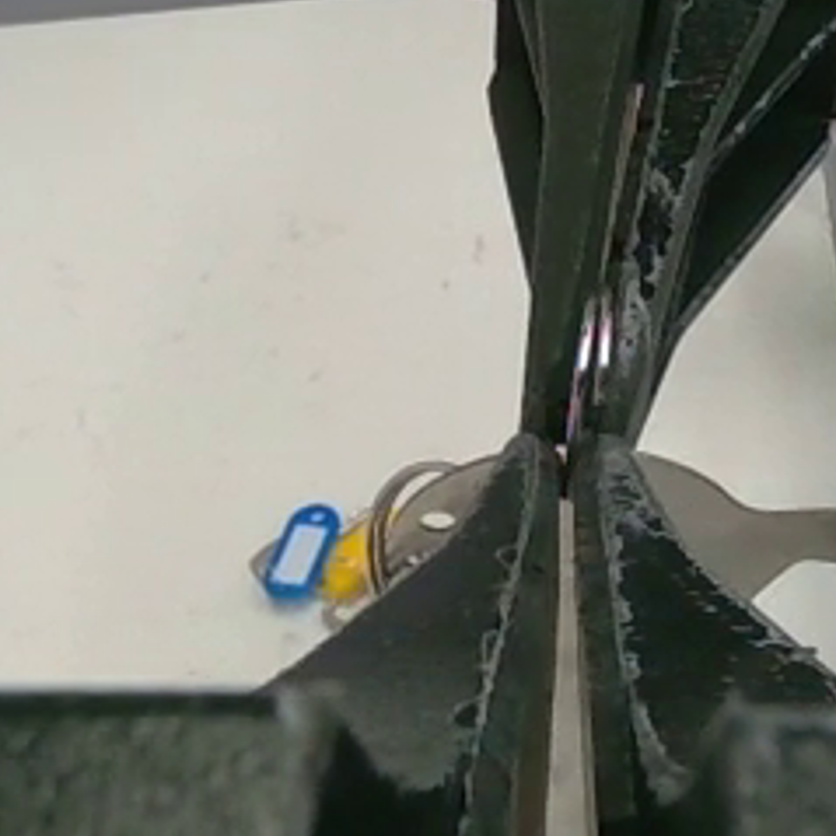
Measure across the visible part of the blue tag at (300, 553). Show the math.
Actual size ≈ 4.4 cm
Edge pixels: (281, 601), (322, 504)
Apparent size = √((322 - 281)² + (601 - 504)²) = 105 px
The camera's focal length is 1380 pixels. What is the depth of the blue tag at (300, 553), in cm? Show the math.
Distance = focal length · actual size / apparent size = 1380 · 4.4 / 105 = 57.8 cm
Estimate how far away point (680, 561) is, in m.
0.10
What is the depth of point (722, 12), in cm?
15.2
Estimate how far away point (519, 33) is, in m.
0.20
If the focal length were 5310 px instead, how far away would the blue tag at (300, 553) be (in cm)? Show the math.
Distance = focal length · actual size / apparent size = 5310 · 4.4 / 105 = 222.5 cm
